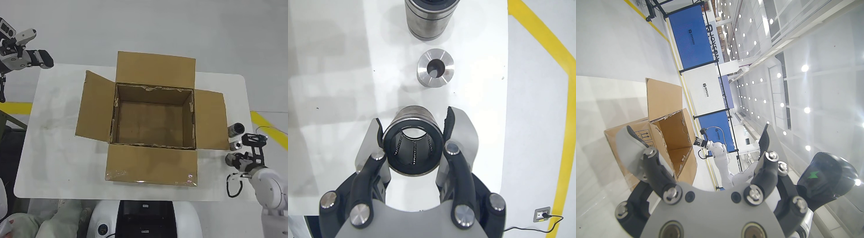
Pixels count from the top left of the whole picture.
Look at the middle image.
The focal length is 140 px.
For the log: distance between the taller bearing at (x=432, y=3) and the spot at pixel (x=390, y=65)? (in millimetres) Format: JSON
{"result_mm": 94}
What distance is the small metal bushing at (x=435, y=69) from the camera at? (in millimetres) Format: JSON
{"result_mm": 144}
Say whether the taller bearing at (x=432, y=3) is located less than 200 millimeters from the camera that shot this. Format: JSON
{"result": true}
